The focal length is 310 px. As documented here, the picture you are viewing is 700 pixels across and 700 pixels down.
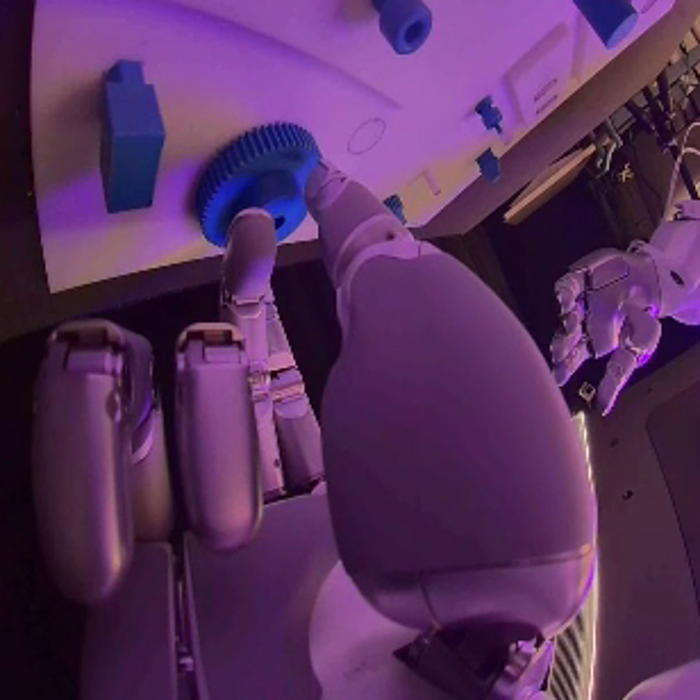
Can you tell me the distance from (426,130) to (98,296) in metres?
0.21

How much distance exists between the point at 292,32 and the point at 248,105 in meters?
0.03

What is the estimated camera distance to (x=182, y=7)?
4.7cm

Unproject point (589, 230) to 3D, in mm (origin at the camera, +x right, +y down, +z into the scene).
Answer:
(1989, -735, 2009)

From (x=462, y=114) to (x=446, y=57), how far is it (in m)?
0.07

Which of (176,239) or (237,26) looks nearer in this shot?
(237,26)

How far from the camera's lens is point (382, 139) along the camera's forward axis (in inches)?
6.14

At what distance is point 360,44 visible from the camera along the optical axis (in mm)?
85

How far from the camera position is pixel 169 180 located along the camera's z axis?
0.314ft

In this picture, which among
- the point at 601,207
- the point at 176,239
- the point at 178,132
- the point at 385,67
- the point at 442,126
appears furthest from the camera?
the point at 601,207

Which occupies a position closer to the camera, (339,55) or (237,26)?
(237,26)

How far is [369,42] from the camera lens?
86 mm

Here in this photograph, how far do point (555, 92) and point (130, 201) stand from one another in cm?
29.9

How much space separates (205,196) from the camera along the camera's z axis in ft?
0.34

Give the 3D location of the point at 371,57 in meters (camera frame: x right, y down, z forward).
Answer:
(0.009, -0.087, 0.094)

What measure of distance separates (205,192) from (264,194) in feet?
0.08

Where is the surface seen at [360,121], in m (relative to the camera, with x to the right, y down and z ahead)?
(0.006, -0.088, 0.131)

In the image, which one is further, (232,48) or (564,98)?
(564,98)

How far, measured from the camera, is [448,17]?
0.09 metres

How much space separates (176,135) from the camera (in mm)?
80

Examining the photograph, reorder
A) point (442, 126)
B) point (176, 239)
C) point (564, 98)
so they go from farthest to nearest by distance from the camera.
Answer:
point (564, 98) > point (442, 126) > point (176, 239)

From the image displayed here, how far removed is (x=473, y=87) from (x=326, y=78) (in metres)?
0.11

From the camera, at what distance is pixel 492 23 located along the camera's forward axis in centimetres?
10.1
